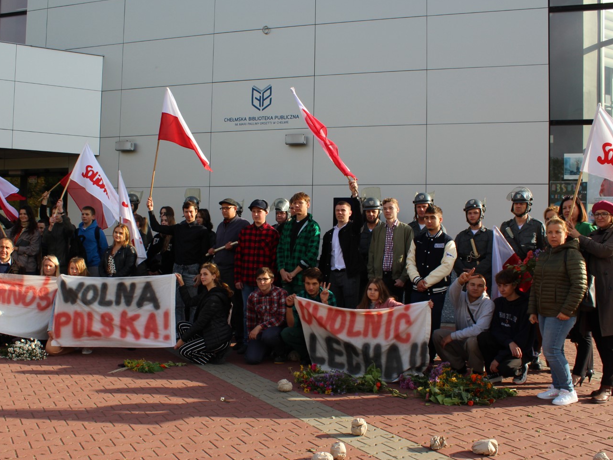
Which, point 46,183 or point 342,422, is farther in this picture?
point 46,183

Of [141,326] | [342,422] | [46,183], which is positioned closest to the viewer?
[342,422]

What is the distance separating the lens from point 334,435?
4983 millimetres

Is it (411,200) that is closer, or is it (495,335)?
(495,335)

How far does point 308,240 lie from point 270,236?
66 centimetres

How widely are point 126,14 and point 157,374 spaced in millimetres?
9972

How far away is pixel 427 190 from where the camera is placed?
1194 cm

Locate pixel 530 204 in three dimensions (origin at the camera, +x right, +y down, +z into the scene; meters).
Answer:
(3.08, -0.35, 8.59)

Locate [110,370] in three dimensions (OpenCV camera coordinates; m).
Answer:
(-2.35, 1.68, 7.24)

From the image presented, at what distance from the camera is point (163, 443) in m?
4.70

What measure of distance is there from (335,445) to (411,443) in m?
0.75

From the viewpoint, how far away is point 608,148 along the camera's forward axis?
687cm

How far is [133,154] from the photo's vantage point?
542 inches

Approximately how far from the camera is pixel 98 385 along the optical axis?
21.3 ft

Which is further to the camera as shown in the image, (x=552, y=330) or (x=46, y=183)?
(x=46, y=183)

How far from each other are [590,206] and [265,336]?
23.1ft

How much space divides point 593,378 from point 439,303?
195cm

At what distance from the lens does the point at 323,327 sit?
726cm

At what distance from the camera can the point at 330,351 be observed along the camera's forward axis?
23.7 feet

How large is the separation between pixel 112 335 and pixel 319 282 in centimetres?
288

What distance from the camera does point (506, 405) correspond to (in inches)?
239

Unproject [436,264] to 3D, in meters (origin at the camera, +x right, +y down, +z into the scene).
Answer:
(1.63, 0.44, 7.77)

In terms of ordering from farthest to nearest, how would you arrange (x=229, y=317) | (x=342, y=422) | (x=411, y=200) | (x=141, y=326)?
(x=411, y=200) > (x=229, y=317) > (x=141, y=326) > (x=342, y=422)
